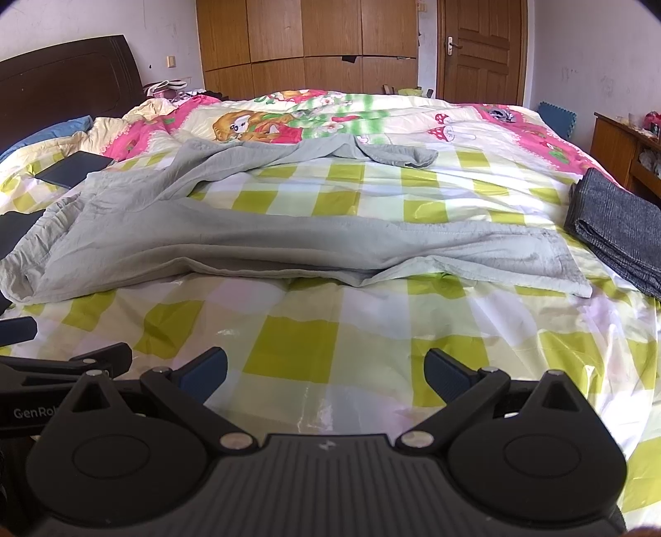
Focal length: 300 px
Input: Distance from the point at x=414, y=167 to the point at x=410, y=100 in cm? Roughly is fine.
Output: 70 cm
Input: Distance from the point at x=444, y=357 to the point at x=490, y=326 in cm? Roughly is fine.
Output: 12 cm
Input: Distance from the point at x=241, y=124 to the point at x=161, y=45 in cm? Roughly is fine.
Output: 153 cm
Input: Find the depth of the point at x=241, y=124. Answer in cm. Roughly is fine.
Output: 77 cm
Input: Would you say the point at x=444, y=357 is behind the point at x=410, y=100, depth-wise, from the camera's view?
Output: no
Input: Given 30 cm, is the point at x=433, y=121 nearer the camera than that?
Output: no
